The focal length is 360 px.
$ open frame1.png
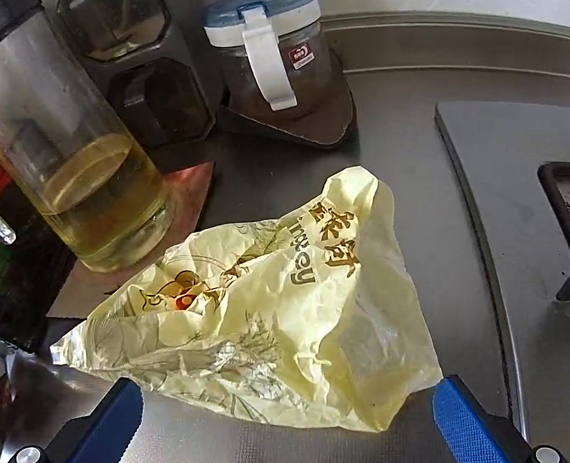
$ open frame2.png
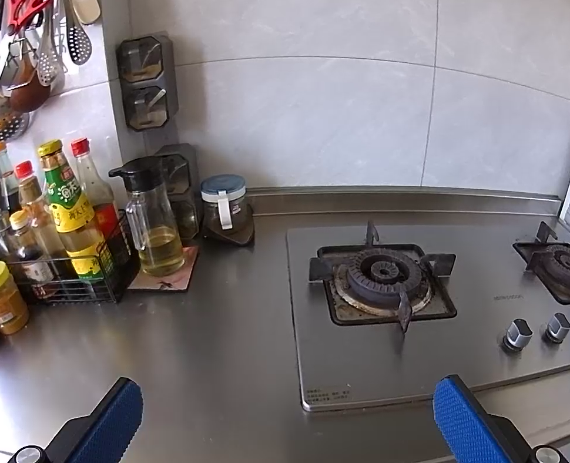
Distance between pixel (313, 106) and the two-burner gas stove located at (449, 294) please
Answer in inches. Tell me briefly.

About 16.8 inches apart.

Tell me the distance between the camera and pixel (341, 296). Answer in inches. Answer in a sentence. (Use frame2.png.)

Pixel (341, 296) sits about 20.6 inches away.

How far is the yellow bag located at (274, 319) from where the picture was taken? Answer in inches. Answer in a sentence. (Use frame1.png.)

It's roughly 4.7 inches from the lens.

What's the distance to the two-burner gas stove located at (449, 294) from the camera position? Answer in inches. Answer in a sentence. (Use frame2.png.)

Its depth is about 20.5 inches.

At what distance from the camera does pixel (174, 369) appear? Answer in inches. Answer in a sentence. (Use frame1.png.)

That's 4.6 inches.

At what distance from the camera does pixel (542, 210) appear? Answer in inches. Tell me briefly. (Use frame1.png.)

Maybe 6.5 inches.

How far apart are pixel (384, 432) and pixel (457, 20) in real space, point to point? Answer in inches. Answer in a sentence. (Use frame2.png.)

I'd say 29.2 inches.

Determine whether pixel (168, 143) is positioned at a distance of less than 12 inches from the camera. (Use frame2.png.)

No

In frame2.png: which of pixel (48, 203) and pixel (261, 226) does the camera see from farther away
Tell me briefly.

pixel (261, 226)

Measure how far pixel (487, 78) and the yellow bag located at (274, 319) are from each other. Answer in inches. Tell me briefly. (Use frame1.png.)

11.8 inches or so.

